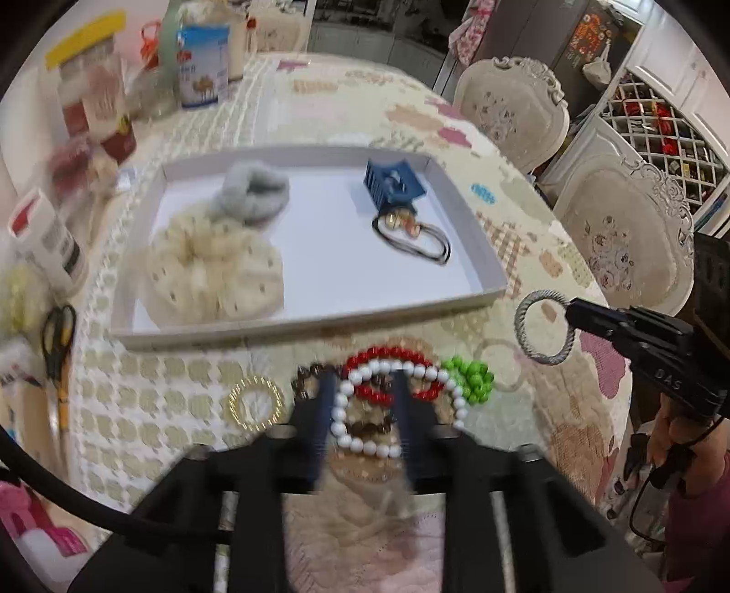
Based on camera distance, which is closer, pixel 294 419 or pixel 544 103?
pixel 294 419

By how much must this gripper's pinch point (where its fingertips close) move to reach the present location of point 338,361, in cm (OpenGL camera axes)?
(-2.0, -0.6, -7.3)

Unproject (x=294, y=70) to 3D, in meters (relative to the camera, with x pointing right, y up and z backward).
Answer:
(-0.178, 0.598, -0.506)

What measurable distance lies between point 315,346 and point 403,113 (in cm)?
48.7

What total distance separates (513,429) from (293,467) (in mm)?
210

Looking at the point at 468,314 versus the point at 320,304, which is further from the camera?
the point at 468,314

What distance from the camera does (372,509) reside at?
15.6 cm

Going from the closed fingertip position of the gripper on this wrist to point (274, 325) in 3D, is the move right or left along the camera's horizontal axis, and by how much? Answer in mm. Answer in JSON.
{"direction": "left", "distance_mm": 59}

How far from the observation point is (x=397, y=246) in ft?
0.865

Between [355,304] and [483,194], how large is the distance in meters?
0.278

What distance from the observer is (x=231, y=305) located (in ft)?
0.584

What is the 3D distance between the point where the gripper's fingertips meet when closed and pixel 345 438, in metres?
0.068

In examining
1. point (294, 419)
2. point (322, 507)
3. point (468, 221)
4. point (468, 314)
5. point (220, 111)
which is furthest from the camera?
point (220, 111)

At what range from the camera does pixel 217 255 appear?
18.6cm

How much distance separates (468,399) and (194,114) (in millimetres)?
575

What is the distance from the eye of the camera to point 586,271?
34.9 centimetres

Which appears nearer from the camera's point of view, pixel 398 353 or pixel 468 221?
pixel 398 353

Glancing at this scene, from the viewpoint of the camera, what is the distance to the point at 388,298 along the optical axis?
237 mm

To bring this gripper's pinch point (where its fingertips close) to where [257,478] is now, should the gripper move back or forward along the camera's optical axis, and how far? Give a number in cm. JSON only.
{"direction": "back", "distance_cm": 7.2}

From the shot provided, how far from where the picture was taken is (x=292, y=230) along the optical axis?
248 mm

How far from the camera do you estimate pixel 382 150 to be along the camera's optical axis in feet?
0.991

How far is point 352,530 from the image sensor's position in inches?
5.75

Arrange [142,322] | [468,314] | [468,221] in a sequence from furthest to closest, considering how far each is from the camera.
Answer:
[468,221], [468,314], [142,322]

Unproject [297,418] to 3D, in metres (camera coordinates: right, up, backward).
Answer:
(-0.023, -0.038, -0.087)

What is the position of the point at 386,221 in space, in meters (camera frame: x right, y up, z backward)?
(0.021, 0.085, -0.272)

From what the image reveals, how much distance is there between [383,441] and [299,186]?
0.259m

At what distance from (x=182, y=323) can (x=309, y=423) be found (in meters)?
0.139
